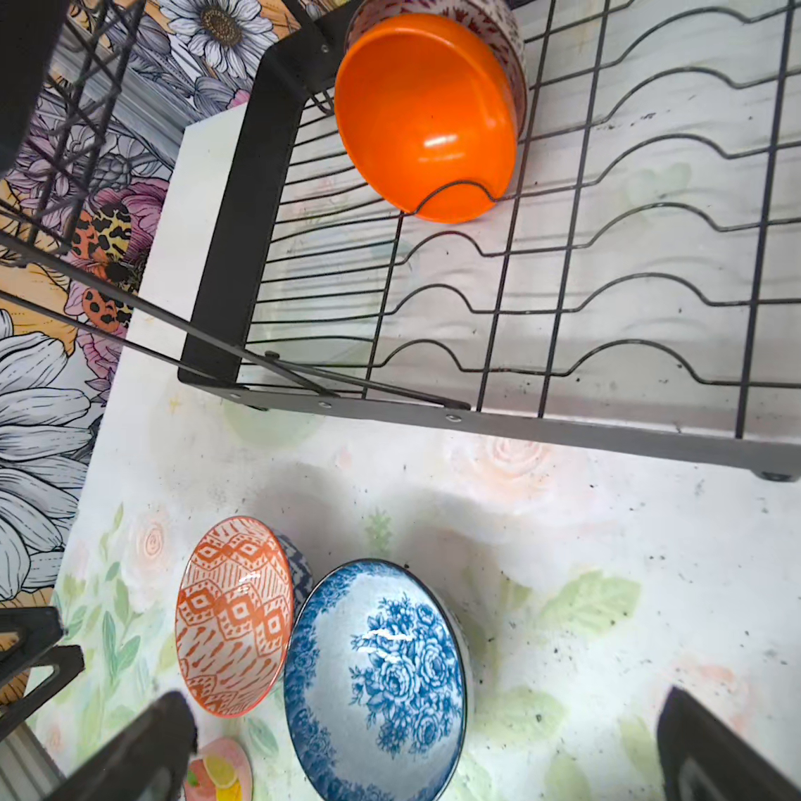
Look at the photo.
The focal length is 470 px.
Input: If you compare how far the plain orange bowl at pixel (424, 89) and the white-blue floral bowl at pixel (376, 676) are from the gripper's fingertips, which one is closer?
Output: the white-blue floral bowl
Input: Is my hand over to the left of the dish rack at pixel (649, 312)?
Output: yep
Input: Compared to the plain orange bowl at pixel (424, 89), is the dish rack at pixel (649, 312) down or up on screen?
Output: down
